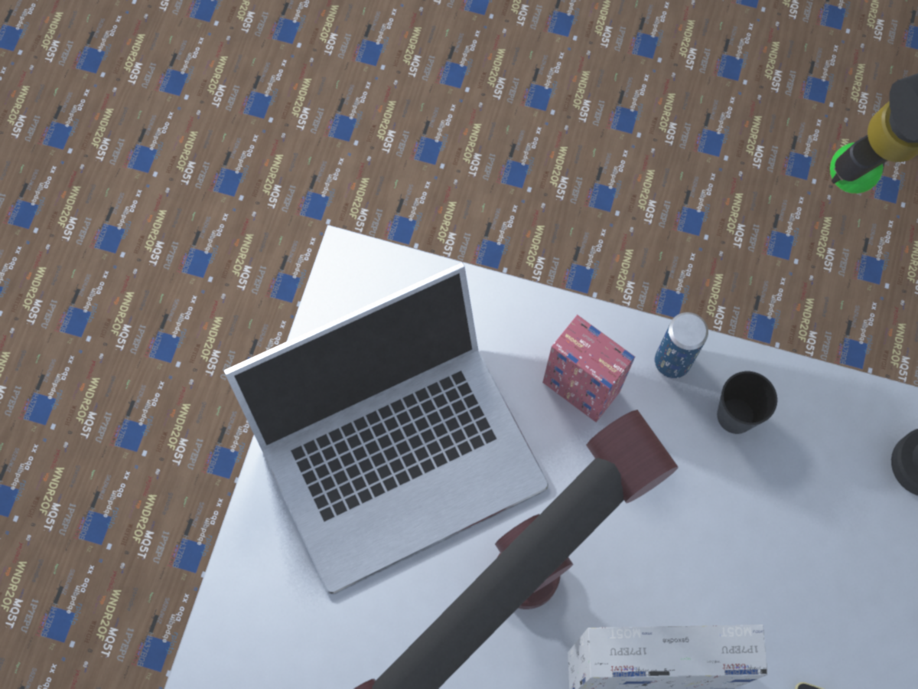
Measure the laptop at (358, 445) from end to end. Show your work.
True size: about 33.3 cm
Edges: (277, 483), (495, 383)
Apparent size = sqrt((495 - 277)^2 + (483 - 383)^2) = 240 px
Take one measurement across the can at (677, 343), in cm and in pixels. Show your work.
True size: about 5.1 cm
Edges: (664, 337), (698, 354)
Apparent size = sqrt((698 - 664)^2 + (354 - 337)^2) = 38 px
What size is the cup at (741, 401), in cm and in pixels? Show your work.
True size: about 8.6 cm
Edges: (716, 414), (773, 386)
Apparent size = sqrt((773 - 716)^2 + (414 - 386)^2) = 64 px
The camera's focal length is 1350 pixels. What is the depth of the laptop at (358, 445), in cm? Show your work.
Depth = focal length * true size / apparent size = 1350 * 33.3 / 240 = 187.3 cm
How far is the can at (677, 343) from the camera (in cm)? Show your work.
Depth = focal length * true size / apparent size = 1350 * 5.1 / 38 = 181.2 cm
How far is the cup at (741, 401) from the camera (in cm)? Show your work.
Depth = focal length * true size / apparent size = 1350 * 8.6 / 64 = 181.4 cm
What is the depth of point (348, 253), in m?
1.966
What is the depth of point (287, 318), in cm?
263.6
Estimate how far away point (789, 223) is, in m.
2.719
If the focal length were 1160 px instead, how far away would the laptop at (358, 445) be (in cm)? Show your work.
Depth = focal length * true size / apparent size = 1160 * 33.3 / 240 = 160.9 cm
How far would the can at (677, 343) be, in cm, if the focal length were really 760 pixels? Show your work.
Depth = focal length * true size / apparent size = 760 * 5.1 / 38 = 102.0 cm
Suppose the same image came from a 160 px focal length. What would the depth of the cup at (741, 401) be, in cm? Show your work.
Depth = focal length * true size / apparent size = 160 * 8.6 / 64 = 21.5 cm
